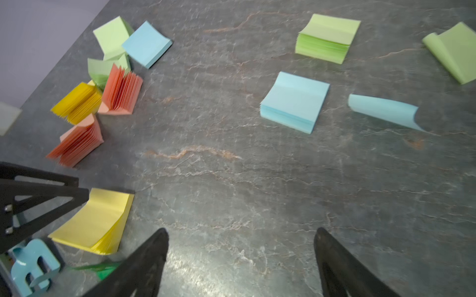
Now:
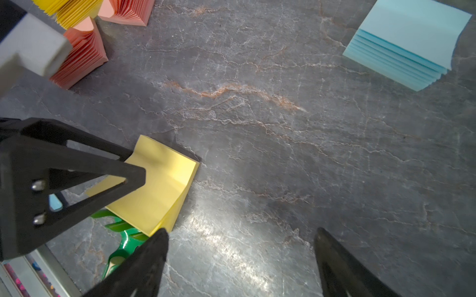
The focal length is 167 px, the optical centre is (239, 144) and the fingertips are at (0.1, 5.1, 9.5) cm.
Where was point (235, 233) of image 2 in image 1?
[197, 263]
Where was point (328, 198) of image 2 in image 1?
[262, 220]
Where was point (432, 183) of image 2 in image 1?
[330, 196]
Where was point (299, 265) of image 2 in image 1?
[247, 281]
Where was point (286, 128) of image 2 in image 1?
[229, 173]
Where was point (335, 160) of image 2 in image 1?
[264, 190]
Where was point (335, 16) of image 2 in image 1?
[254, 92]
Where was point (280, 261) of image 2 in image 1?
[232, 281]
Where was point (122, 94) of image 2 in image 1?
[112, 165]
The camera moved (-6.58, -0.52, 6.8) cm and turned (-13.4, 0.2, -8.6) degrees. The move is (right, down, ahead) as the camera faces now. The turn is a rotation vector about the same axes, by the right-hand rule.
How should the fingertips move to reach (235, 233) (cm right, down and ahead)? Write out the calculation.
In image 1: (197, 263)
Lens distortion: small
Corrected for the turn = (197, 263) rotated by (13.4, -0.2, 8.6) degrees = (189, 206)
Disparity in x = 189 - 235 = -46 px
Pixels from centre = 189 - 239 = -50 px
Depth = (focal length * move right - pixels from centre * move ahead) / disparity = (167 * (-6.58) - (-50) * 6.8) / (-46) = (-1098.86 - (-340)) / (-46) = -758.86 / (-46) = 16.5 cm
Right of the camera: about -0.3 cm
Down from the camera: about 8.3 cm
Offset = (right, down, depth) - fingertips = (-0.3, 8.3, 16.5) - (0.1, 5.1, 9.5) = (-0.4, 3.2, 7.0) cm
If I closed now, would that point be between the fingertips? no
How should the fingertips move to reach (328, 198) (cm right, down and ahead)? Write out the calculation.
In image 1: (262, 220)
Lens distortion: small
Corrected for the turn = (262, 220) rotated by (13.4, -0.2, 8.6) degrees = (252, 179)
Disparity in x = 252 - 328 = -76 px
Pixels from centre = 252 - 239 = 13 px
Depth = (focal length * move right - pixels from centre * move ahead) / disparity = (167 * (-6.58) - 13 * 6.8) / (-76) = (-1098.86 - 88.4) / (-76) = -1187.26 / (-76) = 15.6 cm
Right of the camera: about 8.3 cm
Down from the camera: about 4.7 cm
Offset = (right, down, depth) - fingertips = (8.3, 4.7, 15.6) - (0.1, 5.1, 9.5) = (8.2, -0.4, 6.1) cm
If I closed now, would that point be between the fingertips? no
